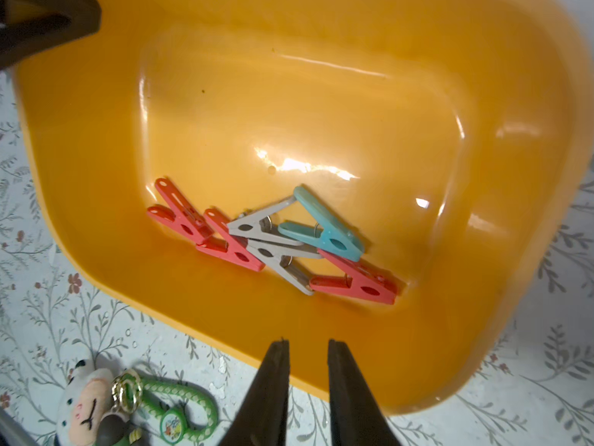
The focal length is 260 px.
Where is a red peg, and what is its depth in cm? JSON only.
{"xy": [230, 249], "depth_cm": 18.8}
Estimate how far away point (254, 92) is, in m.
0.166
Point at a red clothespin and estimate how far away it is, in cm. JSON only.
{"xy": [368, 285], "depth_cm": 16.4}
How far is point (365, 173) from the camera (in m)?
0.156
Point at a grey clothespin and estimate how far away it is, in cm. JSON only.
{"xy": [276, 255], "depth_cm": 17.8}
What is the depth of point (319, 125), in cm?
15.7
